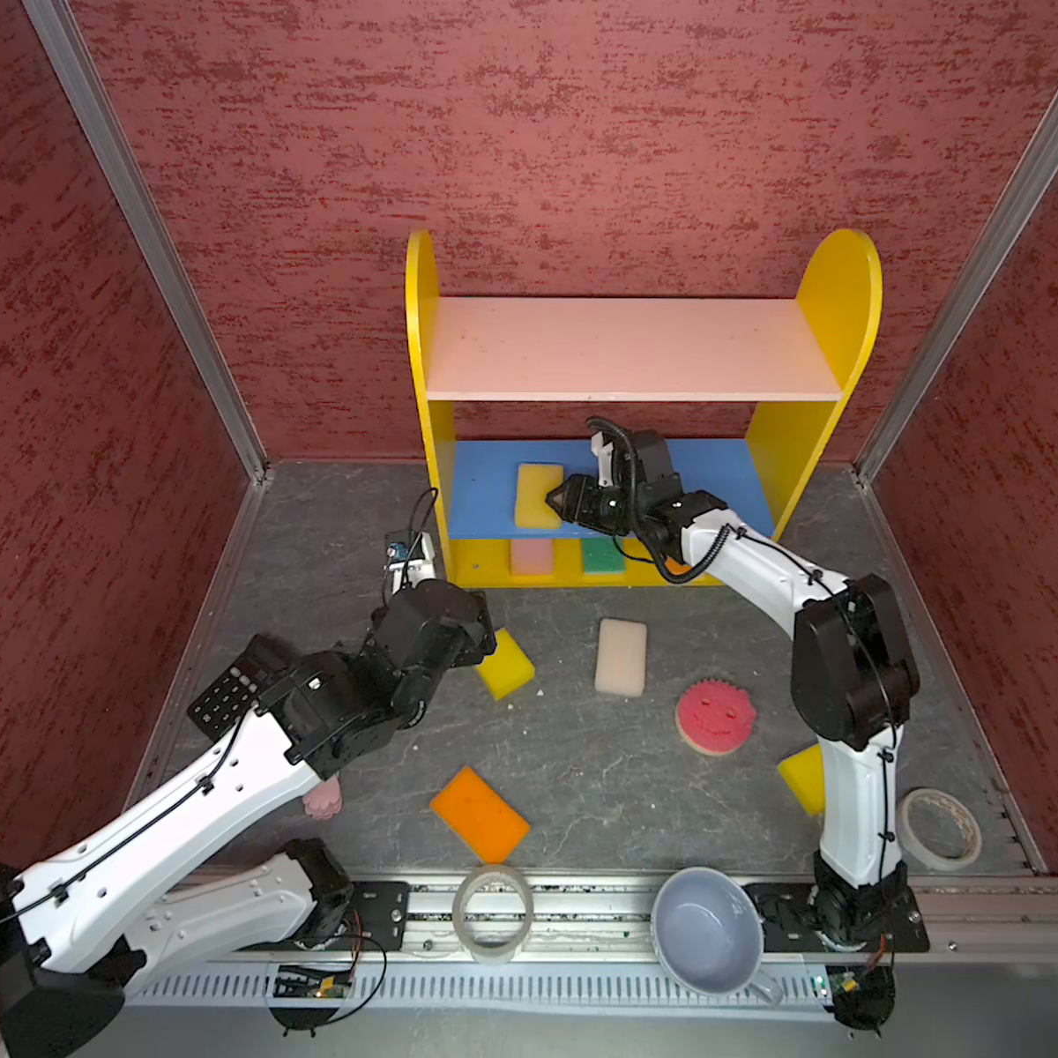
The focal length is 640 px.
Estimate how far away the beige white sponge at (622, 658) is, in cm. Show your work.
Edge pixels: (622, 619), (622, 696)
True size ≈ 12.0 cm
Size in the image = 696 − 619 = 77 px
Distance from the camera = focal length × true size ÷ size in the image = 640 × 12.0 ÷ 77 = 99.7 cm
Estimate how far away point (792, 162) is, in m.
0.845
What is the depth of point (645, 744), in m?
0.895
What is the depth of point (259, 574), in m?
1.072
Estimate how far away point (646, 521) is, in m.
0.738
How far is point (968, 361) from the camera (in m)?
1.002
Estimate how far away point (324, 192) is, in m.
0.874
